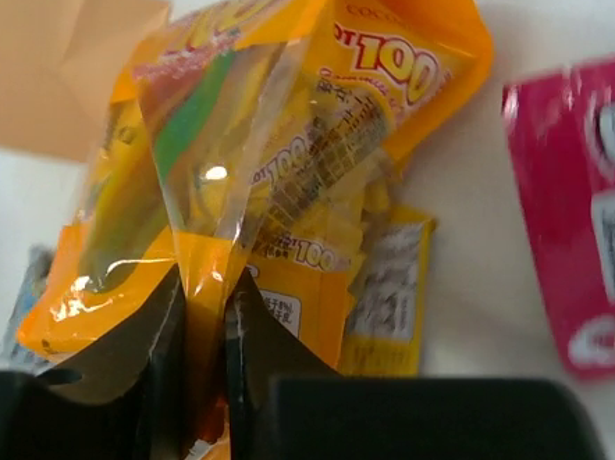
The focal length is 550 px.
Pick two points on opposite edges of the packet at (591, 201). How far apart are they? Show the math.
True size ≈ 8.7 cm
Endpoints: (591, 61), (591, 378)
Size in the image = 378 - 61 = 317 px
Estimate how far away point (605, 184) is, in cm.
13.7
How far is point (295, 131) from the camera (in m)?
0.133
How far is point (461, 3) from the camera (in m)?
0.162
